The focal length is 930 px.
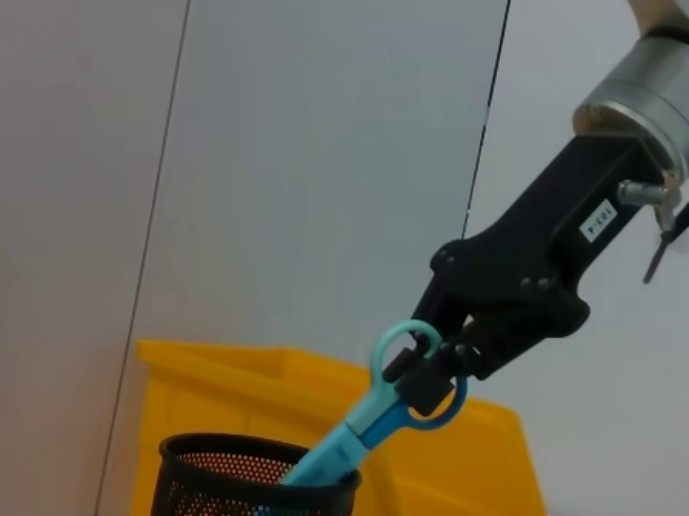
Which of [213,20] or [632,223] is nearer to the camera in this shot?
[213,20]

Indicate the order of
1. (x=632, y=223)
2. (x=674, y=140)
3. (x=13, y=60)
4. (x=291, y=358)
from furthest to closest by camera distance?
(x=632, y=223)
(x=291, y=358)
(x=13, y=60)
(x=674, y=140)

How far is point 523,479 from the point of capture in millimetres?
535

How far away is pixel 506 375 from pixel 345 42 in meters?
0.359

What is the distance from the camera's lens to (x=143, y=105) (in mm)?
566

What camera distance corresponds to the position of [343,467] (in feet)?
1.198

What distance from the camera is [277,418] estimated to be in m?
0.486

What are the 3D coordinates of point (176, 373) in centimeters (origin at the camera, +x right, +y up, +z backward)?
(-9.7, -6.7, -53.9)

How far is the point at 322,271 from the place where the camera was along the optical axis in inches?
29.08

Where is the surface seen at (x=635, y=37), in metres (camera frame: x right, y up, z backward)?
(0.260, 0.197, -0.847)

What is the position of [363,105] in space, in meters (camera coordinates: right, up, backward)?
(0.015, 0.121, -0.747)

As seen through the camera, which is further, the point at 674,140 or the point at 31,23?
the point at 31,23

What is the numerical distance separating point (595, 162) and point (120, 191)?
0.301 meters

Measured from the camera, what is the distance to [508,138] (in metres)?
0.898

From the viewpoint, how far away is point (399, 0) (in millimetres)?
760

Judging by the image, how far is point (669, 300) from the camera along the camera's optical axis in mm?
817

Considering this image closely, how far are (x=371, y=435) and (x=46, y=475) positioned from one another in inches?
10.67

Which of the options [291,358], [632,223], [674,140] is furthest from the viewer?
[632,223]

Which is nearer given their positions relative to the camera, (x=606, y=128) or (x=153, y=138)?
(x=606, y=128)

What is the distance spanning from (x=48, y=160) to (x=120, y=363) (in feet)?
0.452

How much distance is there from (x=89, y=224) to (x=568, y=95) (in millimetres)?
497

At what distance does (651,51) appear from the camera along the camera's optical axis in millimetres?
383

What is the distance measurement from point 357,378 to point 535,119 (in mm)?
381
